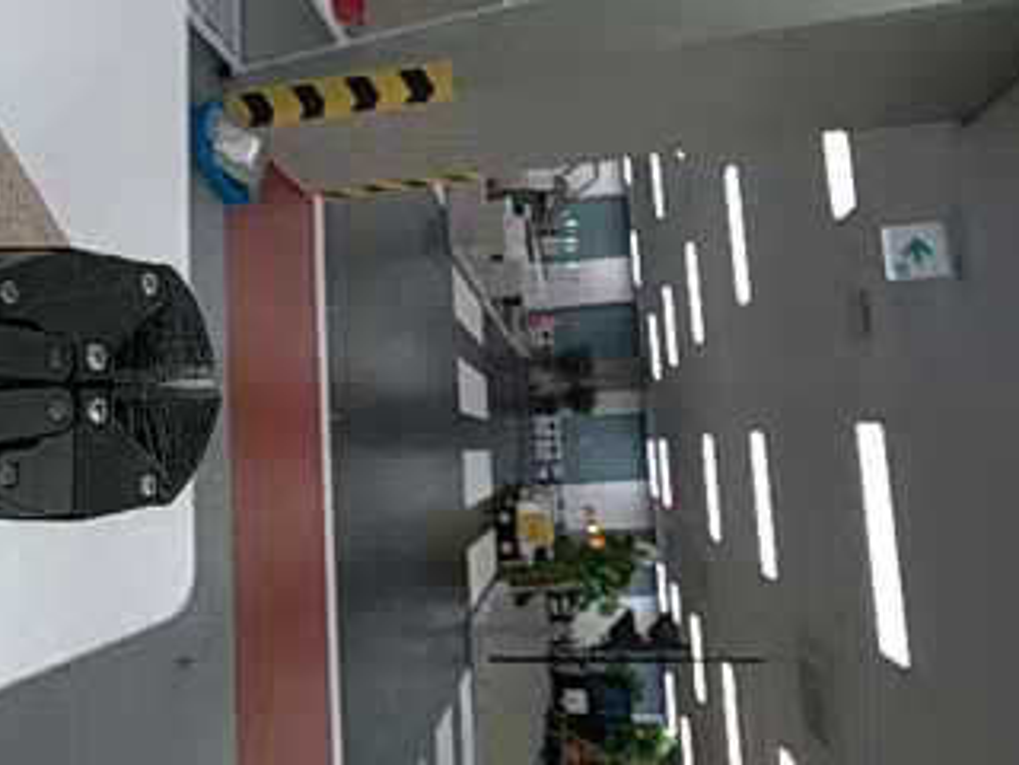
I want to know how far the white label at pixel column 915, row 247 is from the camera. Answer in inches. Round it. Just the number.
109
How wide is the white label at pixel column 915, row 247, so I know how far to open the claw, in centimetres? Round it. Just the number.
24
